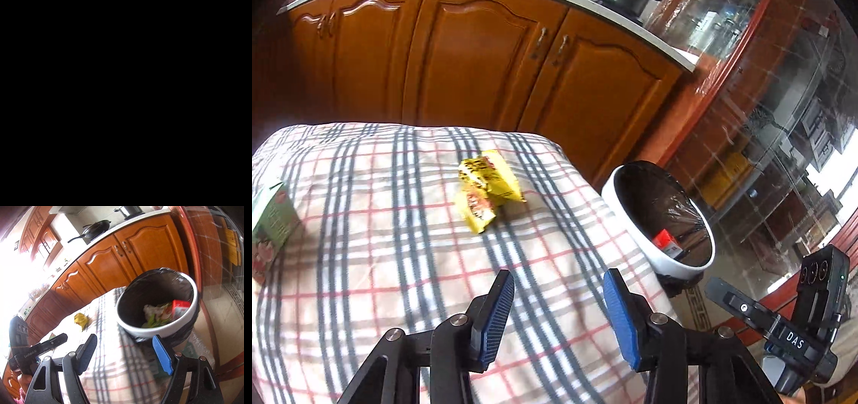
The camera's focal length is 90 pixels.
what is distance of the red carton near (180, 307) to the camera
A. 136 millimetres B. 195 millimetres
B
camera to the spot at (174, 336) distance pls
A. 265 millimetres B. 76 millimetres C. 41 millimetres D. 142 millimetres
D
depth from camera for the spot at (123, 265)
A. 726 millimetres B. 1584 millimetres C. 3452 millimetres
A
